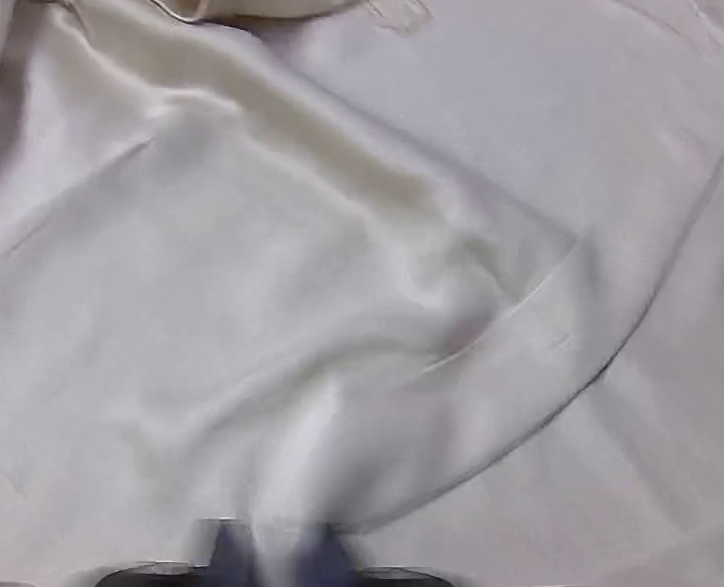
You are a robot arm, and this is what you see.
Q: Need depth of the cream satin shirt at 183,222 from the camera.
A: 19.3 cm.
